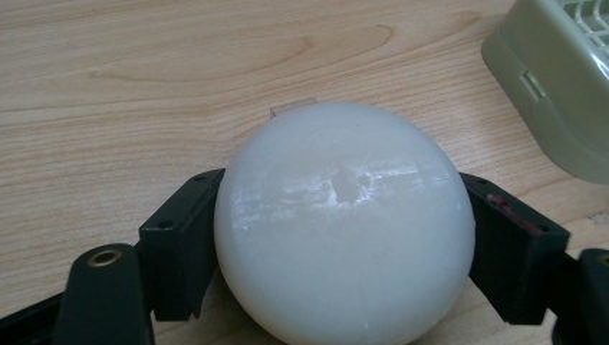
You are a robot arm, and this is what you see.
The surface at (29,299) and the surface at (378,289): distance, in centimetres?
approximately 10.4 centimetres
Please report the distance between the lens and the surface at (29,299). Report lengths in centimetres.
approximately 9.4 centimetres
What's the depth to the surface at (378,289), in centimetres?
approximately 6.6 centimetres
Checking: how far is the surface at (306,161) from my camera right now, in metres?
approximately 0.075 metres
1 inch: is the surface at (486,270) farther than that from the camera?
yes
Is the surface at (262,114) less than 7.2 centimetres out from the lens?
no
